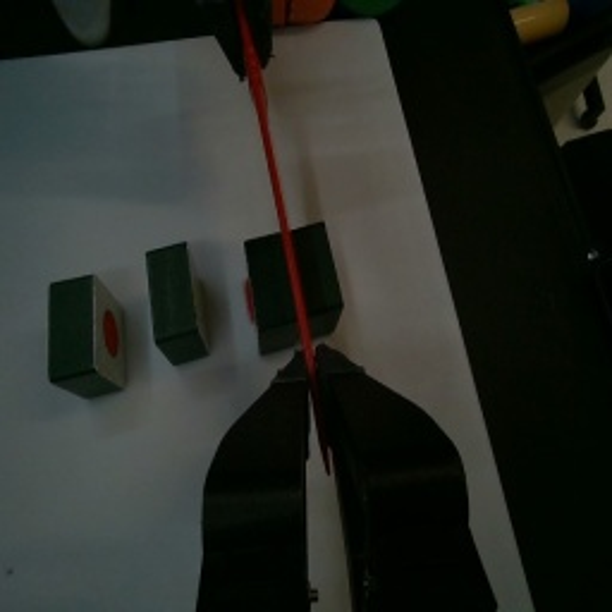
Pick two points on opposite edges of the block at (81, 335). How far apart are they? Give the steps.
Real span ≈ 3.3 cm
Edges: (49, 335), (123, 335)
Span in the image = 123 - 49 = 74 px
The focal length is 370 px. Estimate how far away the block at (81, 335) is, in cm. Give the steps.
Distance = focal length × real span / span in the image = 370 × 3.3 / 74 = 16.5 cm
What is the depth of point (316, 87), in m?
0.25
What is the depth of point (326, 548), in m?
0.17
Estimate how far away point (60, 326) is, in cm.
16.2
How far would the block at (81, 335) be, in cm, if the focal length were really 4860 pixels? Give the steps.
Distance = focal length × real span / span in the image = 4860 × 3.3 / 74 = 216.7 cm
